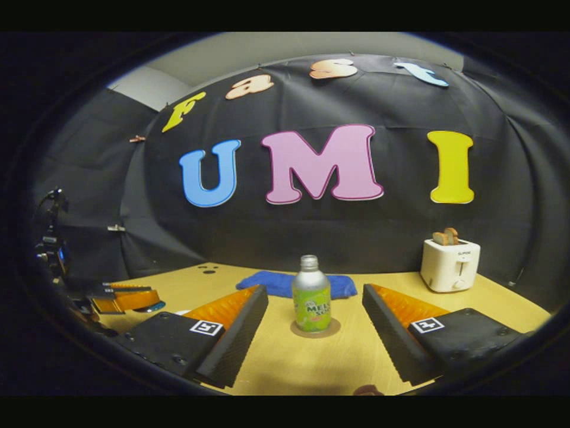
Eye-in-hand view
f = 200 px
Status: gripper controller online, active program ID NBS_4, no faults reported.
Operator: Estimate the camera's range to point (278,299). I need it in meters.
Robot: 0.483 meters
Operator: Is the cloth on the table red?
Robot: No, the cloth is blue.
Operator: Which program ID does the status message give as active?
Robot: NBS_4
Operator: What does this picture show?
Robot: It shows a gripper's view of a bottle on a wooden table, with a toaster, a blue cloth and a black backdrop decorated with colourful letters.
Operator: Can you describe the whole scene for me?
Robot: A wide, rounded camera view looks over a light wooden table, with two gripper fingers reaching in from the left and right. Between them stands a silver and green bottle, with a blue cloth behind it and a white toaster off to the right. Colourful letters spelling "Fast UMI" hang on a black backdrop.
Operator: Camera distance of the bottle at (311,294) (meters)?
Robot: 0.279 meters
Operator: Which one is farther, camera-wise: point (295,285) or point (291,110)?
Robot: point (291,110)
